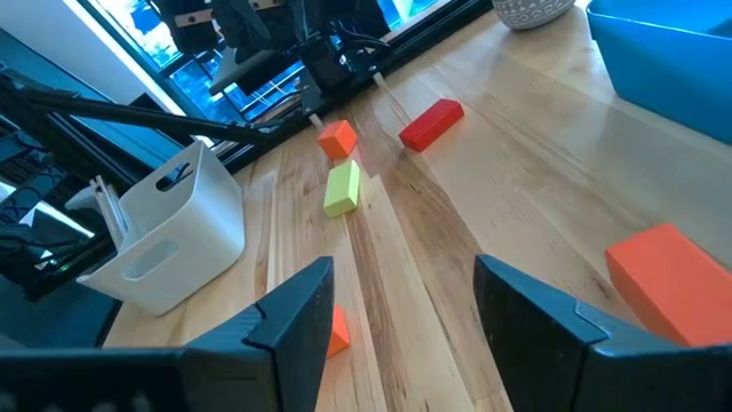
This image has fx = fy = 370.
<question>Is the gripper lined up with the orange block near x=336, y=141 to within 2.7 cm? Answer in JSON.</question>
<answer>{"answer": false}</answer>
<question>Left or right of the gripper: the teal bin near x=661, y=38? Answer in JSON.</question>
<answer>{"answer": "right"}</answer>
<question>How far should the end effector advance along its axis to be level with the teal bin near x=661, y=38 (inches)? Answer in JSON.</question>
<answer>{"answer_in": 4.8}</answer>
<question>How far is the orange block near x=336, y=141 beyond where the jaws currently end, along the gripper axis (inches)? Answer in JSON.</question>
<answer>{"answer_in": 12.0}</answer>
